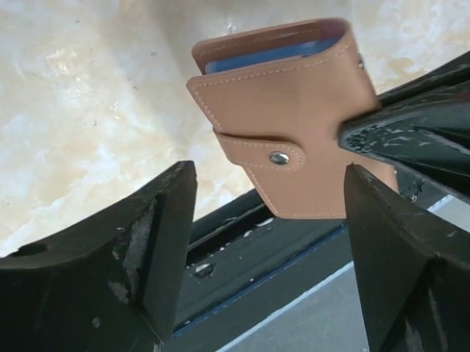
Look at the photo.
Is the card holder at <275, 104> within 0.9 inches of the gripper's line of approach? Yes.
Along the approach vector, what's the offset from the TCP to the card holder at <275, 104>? Approximately 1.7 inches.
